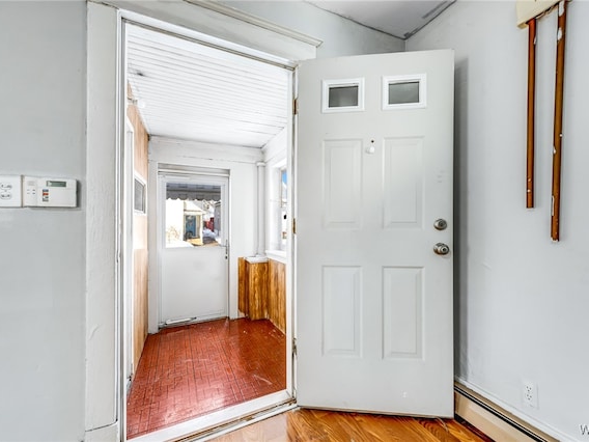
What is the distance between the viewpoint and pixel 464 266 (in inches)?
60.4

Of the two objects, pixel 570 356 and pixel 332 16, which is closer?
pixel 570 356

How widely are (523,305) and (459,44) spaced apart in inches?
56.4

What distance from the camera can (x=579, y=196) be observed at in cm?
104

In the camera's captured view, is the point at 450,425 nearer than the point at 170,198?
Yes

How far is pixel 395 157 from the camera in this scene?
1505 millimetres

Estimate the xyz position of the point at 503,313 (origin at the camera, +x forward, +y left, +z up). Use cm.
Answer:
(134, -104, -46)

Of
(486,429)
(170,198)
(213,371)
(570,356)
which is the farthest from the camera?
(170,198)

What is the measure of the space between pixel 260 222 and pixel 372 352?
265 cm

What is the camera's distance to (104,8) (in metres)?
1.22

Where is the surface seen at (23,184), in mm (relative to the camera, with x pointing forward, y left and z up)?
(1129, 1033, 141)

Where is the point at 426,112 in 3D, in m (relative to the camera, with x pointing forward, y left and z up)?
(1.47, -0.72, 0.58)

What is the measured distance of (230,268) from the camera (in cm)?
378

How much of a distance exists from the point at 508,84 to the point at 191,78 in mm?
1973

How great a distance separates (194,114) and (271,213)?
1.57m

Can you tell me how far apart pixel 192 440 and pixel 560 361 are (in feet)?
5.55

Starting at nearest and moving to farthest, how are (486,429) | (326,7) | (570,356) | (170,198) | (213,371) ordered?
(570,356) → (486,429) → (326,7) → (213,371) → (170,198)

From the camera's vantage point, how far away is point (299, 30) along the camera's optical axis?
1.59 m

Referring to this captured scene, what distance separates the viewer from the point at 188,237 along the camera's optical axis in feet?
12.4

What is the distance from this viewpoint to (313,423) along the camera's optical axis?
1471 millimetres

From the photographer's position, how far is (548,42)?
3.73 ft

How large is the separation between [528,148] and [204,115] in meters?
2.57

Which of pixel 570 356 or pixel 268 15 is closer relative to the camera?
pixel 570 356
